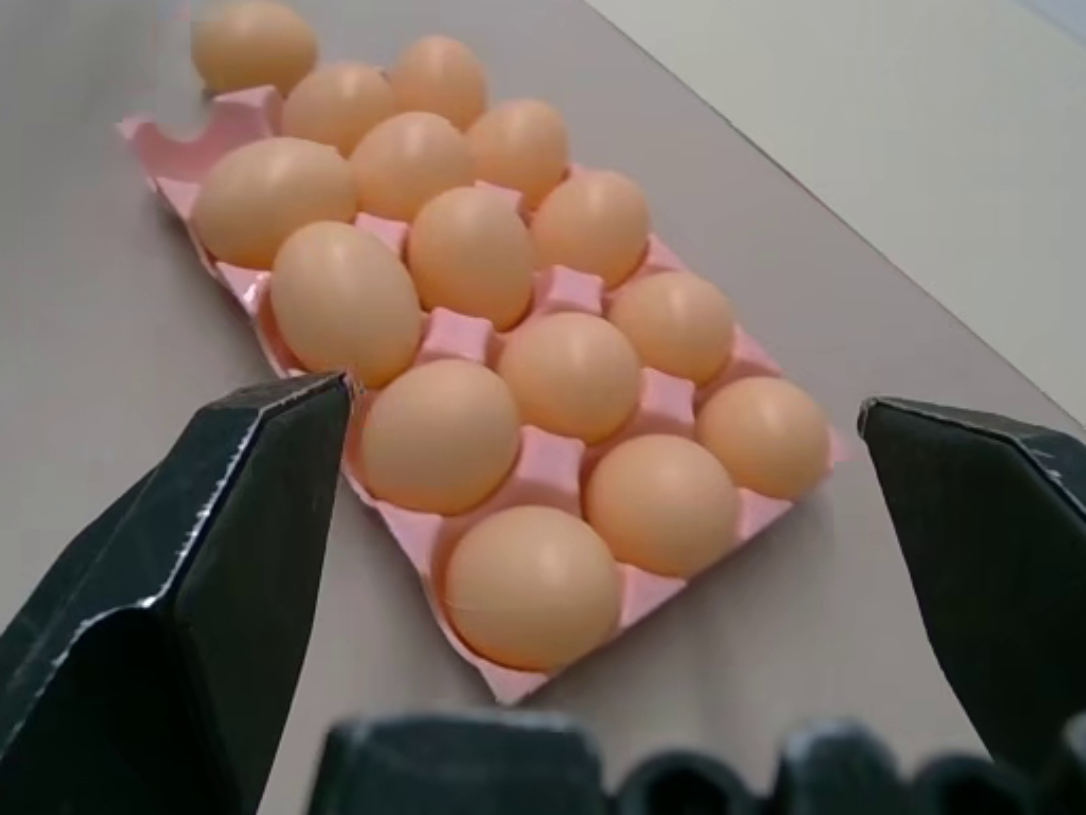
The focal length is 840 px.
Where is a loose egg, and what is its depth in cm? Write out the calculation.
Location: (255, 43)
Edges: (191, 46), (318, 46)
Apparent span = 318 - 191 = 127 px
Physical span ≈ 4.8 cm
Distance = focal length · physical span / apparent span = 840 · 4.8 / 127 = 31.7 cm
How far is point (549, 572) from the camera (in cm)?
19.4
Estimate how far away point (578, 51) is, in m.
0.444
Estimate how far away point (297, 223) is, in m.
0.251
